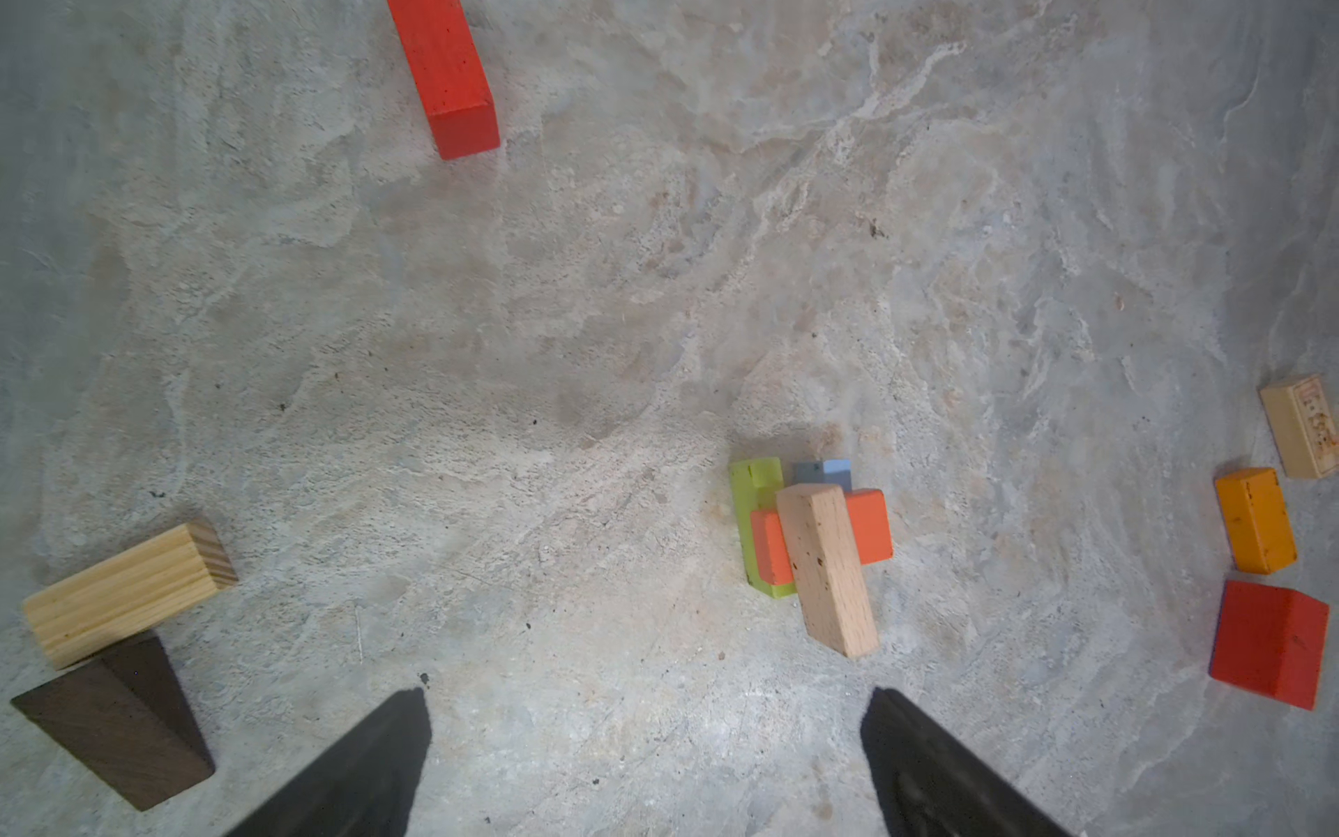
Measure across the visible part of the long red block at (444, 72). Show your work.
Physical size ≈ 2.8 cm
Edge pixels: (415, 83), (479, 61)
Size in the image = √((479 - 415)² + (83 - 61)²) = 68 px
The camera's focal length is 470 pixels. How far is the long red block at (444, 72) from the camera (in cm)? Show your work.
Distance = focal length · physical size / size in the image = 470 · 2.8 / 68 = 19.4 cm
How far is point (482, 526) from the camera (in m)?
0.223
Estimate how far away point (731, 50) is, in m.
0.260
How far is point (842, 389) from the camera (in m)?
0.262
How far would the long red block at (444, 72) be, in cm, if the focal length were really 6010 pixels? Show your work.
Distance = focal length · physical size / size in the image = 6010 · 2.8 / 68 = 247.5 cm
